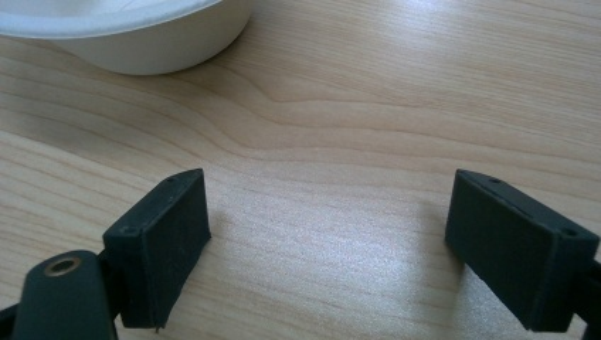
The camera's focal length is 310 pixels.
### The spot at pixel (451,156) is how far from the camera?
approx. 4.6 inches

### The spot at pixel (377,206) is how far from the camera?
approx. 4.3 inches

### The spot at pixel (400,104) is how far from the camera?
approx. 5.1 inches

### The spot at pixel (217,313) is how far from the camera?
approx. 3.7 inches

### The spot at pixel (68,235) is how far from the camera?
approx. 4.1 inches

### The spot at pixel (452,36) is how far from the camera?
approx. 5.8 inches

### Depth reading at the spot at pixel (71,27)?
approx. 3.3 inches

